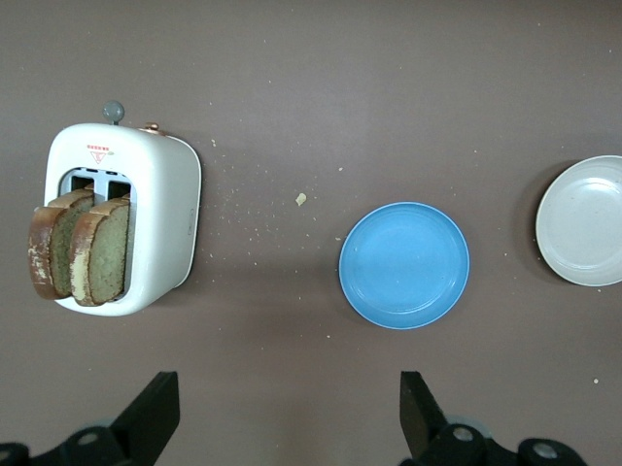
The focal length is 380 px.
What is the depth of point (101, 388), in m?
0.626
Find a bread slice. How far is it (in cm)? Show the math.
Location: (52, 223)
Edges: (41, 296), (67, 193)
Apparent size = sqrt((67 - 41)**2 + (296 - 193)**2) = 106 px
Physical size ~ 10.7 cm
Distance = focal length * physical size / apparent size = 380 * 10.7 / 106 = 38.4 cm
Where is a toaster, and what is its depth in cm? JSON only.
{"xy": [146, 164], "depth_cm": 41.6}
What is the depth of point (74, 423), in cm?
63.5
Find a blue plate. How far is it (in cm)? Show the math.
Location: (404, 254)
Edges: (339, 265), (468, 265)
Apparent size = 468 - 339 = 129 px
Physical size ~ 19.8 cm
Distance = focal length * physical size / apparent size = 380 * 19.8 / 129 = 58.3 cm
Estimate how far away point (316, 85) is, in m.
0.555
